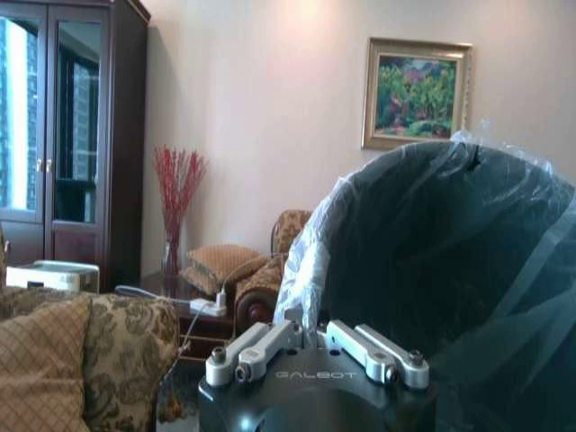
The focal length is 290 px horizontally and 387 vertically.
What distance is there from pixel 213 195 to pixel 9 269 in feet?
4.32

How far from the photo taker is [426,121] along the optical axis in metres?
2.40

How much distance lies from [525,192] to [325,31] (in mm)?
2476

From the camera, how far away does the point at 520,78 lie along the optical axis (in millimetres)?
2361

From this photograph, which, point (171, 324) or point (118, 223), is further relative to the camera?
point (118, 223)

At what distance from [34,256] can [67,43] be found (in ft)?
3.91

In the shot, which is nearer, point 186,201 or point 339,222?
point 339,222

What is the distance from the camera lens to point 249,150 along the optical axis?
2465 mm

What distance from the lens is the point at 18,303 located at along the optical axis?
1.07m

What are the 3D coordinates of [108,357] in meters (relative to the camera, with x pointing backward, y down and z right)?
(-0.978, 0.357, -0.617)

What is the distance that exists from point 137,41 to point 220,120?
2.584ft

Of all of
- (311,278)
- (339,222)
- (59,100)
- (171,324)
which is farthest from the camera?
(59,100)

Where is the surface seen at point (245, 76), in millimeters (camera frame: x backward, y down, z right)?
(-2457, -885, -387)

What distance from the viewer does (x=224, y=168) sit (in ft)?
8.12

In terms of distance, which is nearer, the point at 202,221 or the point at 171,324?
the point at 171,324

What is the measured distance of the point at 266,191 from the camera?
2459 millimetres

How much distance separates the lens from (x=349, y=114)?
2426mm

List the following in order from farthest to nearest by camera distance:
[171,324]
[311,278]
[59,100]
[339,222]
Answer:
[59,100] → [171,324] → [339,222] → [311,278]

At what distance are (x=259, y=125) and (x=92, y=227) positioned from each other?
4.536 ft

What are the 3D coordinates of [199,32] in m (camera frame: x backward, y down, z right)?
(-2.468, -1.171, -0.779)

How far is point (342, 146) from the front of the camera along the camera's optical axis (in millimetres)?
2438

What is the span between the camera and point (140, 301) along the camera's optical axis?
3.694 feet

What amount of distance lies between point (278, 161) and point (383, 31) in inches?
46.36
